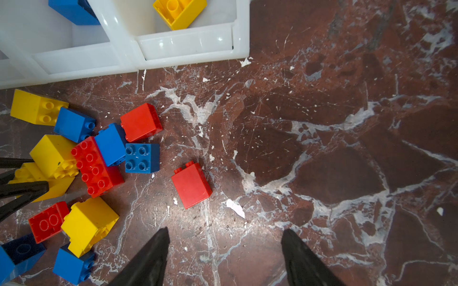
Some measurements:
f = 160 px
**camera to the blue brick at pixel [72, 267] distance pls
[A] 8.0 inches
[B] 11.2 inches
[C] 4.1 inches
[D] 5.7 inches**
A

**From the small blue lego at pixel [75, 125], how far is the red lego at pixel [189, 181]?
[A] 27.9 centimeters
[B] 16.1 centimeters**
B

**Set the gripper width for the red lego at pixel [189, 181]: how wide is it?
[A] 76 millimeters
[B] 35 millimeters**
B

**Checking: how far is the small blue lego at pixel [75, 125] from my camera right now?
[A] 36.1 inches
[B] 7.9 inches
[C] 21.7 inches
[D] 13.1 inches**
B

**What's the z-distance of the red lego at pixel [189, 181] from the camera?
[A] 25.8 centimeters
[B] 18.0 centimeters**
B

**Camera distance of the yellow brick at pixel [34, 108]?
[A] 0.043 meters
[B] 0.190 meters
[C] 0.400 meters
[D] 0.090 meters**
B

